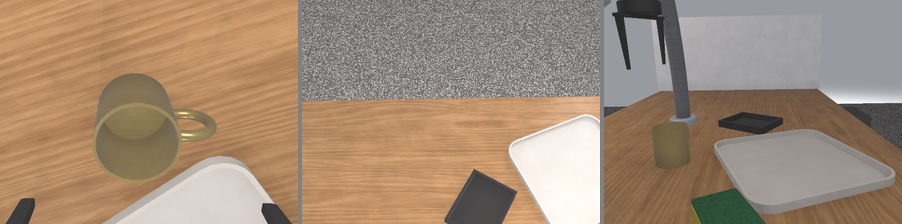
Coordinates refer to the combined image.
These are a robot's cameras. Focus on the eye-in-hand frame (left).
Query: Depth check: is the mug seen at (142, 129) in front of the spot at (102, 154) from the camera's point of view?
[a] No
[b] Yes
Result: [a]
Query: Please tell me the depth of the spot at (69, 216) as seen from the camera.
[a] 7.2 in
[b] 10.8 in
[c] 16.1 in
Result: [c]
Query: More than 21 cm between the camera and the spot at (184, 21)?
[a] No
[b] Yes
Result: [b]
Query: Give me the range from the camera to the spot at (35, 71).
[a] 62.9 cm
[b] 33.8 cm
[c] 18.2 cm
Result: [b]
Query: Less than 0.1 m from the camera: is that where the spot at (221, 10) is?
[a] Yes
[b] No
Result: [b]
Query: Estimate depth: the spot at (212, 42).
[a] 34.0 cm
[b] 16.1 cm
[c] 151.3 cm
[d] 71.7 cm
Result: [a]
